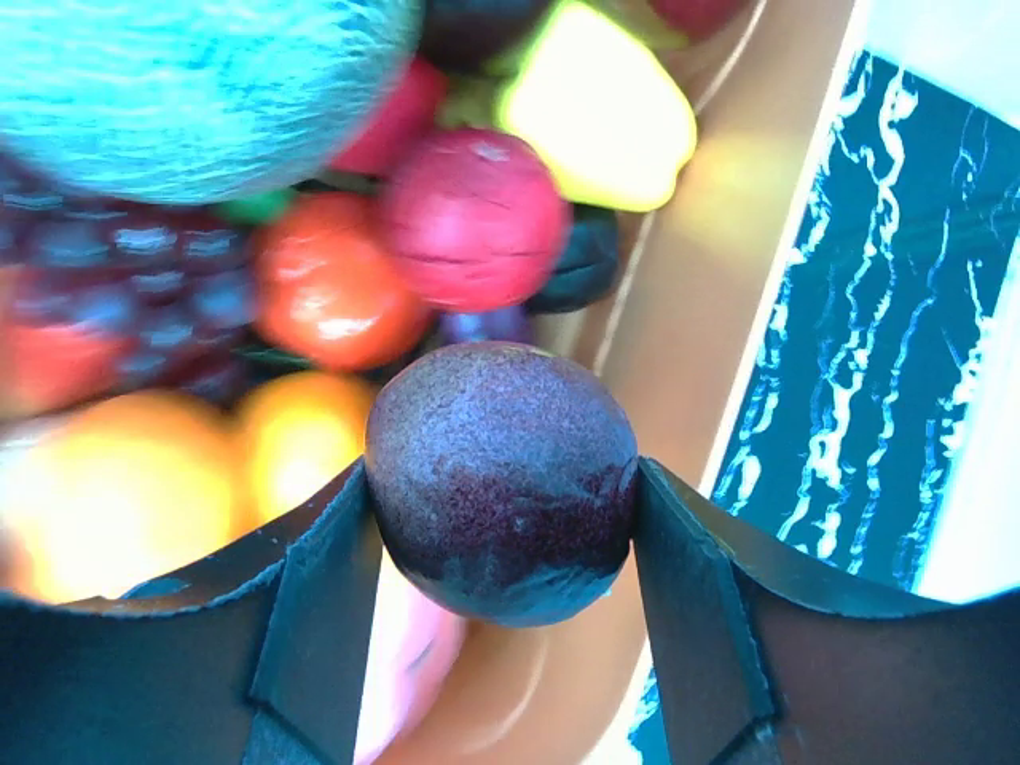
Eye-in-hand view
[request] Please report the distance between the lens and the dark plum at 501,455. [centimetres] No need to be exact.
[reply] Around 12 centimetres
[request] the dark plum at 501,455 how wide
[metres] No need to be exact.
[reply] Around 0.05 metres
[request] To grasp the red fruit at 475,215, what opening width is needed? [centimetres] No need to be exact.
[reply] Around 7 centimetres
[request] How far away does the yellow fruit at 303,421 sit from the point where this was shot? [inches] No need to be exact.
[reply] Around 9 inches
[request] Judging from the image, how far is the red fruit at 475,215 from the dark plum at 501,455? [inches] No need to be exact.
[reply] Around 5 inches
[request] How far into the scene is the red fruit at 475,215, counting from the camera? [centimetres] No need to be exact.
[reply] Around 21 centimetres
